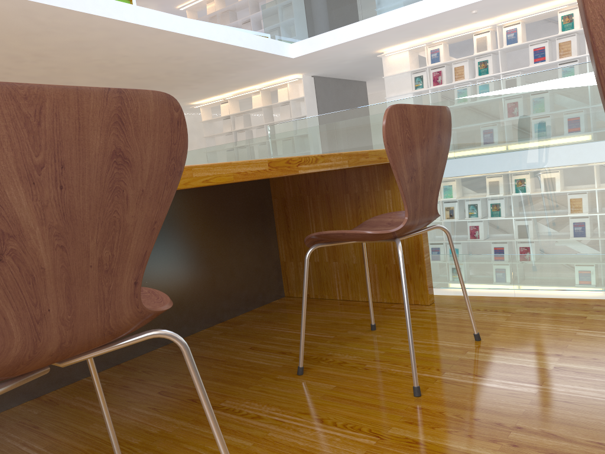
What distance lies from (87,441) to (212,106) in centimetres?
1083

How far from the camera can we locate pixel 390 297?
82.6 inches

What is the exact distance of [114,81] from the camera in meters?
8.67

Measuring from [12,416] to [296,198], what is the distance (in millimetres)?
1335

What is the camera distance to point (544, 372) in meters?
1.29

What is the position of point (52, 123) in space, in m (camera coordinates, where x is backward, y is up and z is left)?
(-0.58, 0.11, 0.28)

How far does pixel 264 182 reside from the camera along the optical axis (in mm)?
2371

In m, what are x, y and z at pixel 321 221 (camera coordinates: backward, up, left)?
(-2.25, 0.02, -0.08)

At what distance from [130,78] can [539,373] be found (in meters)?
8.46

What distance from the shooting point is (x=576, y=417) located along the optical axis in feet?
3.49

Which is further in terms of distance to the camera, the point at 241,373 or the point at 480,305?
the point at 480,305

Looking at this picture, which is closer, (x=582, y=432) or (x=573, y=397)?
(x=582, y=432)

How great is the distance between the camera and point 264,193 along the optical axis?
2.37 meters

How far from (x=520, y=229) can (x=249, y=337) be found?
3.47ft

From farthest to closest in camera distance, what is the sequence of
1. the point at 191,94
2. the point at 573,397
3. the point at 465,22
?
the point at 191,94 > the point at 465,22 > the point at 573,397

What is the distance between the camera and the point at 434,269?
2.10 m

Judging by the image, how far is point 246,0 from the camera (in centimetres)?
1004

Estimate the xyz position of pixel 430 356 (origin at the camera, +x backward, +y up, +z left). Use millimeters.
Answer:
(-1487, -368, -363)

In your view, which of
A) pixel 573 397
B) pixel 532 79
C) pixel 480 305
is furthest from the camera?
pixel 480 305

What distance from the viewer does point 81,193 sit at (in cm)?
61

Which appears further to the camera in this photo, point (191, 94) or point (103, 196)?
point (191, 94)

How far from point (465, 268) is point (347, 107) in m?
8.97

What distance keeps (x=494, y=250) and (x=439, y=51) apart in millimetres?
6685
